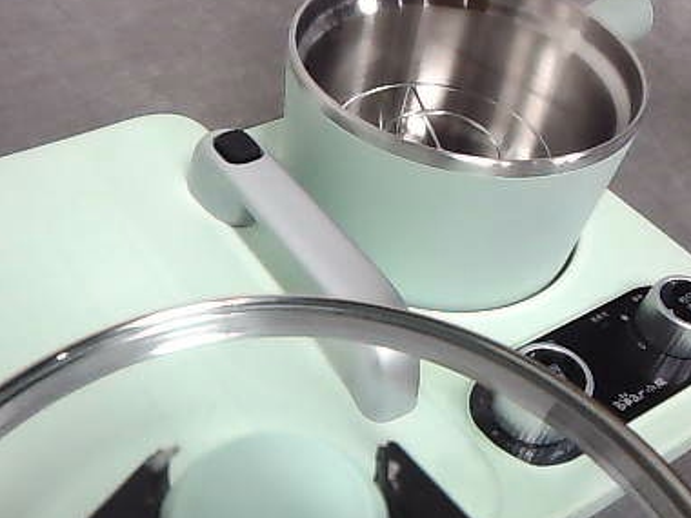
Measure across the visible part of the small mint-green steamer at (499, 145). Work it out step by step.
True size ≈ 14.1 cm
Edges: (287, 120), (621, 160)
Apparent size = √((621 - 287)² + (160 - 120)²) = 336 px
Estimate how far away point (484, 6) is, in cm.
41.5
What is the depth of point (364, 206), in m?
0.348
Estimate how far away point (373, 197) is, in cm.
34.1
